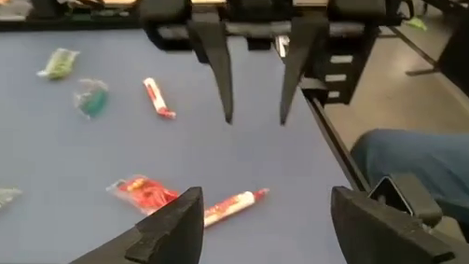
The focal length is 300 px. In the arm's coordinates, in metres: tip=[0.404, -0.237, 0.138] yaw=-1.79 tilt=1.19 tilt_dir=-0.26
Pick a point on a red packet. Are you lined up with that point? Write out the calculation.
Red packet: at (145, 192)
Where the gripper would land if lowered vertically: below the image
Offset right in the image ≈ -0.082 m
Offset up in the image ≈ 0.106 m
Image right, in the arm's axes = (cos(yaw), sin(yaw)) = (cos(-1.79), sin(-1.79)) = (-0.217, -0.976)
Image up, in the arm's axes = (-sin(yaw), cos(yaw)) = (0.976, -0.217)
Move = offset right × image right + offset up × image up = -0.082 × (-0.217, -0.976) + 0.106 × (0.976, -0.217) = (0.121, 0.057) m
Target = tip + move = (0.404, -0.237) + (0.121, 0.057) = (0.525, -0.180) m
Distance to move = √(0.121² + 0.057²) = 0.134 m
Lined up (within 0.02 m)? 0.134 ≥ 0.02, so no
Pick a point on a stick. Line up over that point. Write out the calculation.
Stick: at (232, 204)
Where the gripper would land if lowered vertically: below the image
Offset right in the image ≈ -0.006 m
Offset up in the image ≈ 0.094 m
Image right, in the arm's axes = (cos(yaw), sin(yaw)) = (cos(-1.79), sin(-1.79)) = (-0.217, -0.976)
Image up, in the arm's axes = (-sin(yaw), cos(yaw)) = (0.976, -0.217)
Move = offset right × image right + offset up × image up = -0.006 × (-0.217, -0.976) + 0.094 × (0.976, -0.217) = (0.093, -0.015) m
Target = tip + move = (0.404, -0.237) + (0.093, -0.015) = (0.497, -0.252) m
Distance to move = √(0.093² + (-0.015)²) = 0.094 m
Already lined up (within 0.02 m)? 0.094 ≥ 0.02, so no
